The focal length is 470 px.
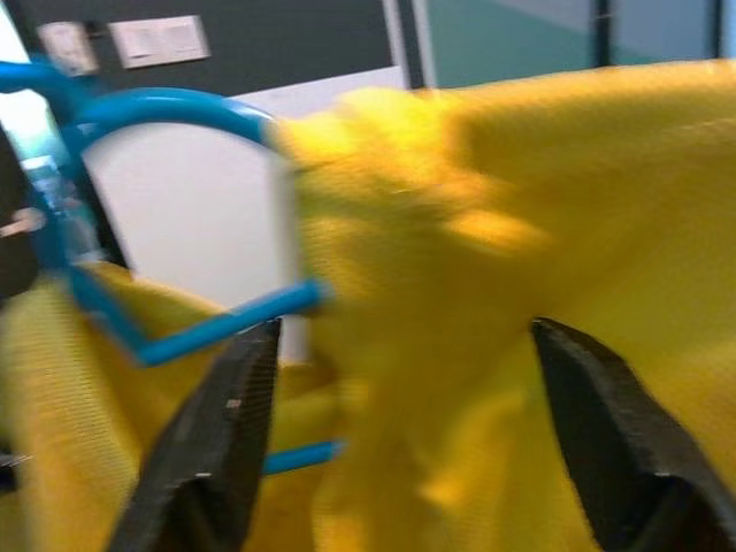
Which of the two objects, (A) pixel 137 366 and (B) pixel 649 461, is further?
(A) pixel 137 366

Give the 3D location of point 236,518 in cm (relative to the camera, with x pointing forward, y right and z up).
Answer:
(7.5, -2.2, -4.1)

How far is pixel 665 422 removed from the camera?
0.075m

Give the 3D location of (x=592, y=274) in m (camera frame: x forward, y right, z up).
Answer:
(0.104, 0.050, -0.001)

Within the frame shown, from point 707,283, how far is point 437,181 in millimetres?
66

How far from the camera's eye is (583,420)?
0.283 ft

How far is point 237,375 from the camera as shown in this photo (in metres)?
0.088

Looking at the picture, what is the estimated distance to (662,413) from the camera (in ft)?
0.252

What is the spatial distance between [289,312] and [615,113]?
8.0 cm

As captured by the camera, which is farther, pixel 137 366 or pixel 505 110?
pixel 137 366

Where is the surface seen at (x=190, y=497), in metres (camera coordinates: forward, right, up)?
(0.069, -0.027, -0.034)

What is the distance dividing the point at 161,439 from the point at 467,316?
64mm

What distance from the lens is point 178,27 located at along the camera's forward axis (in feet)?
2.788

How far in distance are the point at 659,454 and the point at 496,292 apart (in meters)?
0.041

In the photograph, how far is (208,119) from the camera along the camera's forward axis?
11.2cm

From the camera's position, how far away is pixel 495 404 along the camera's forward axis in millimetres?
114

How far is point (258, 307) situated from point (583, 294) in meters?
0.077

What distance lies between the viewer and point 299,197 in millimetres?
98

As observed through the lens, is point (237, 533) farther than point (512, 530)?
No

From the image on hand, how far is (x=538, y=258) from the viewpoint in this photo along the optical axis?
0.324 ft

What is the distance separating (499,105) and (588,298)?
0.049m
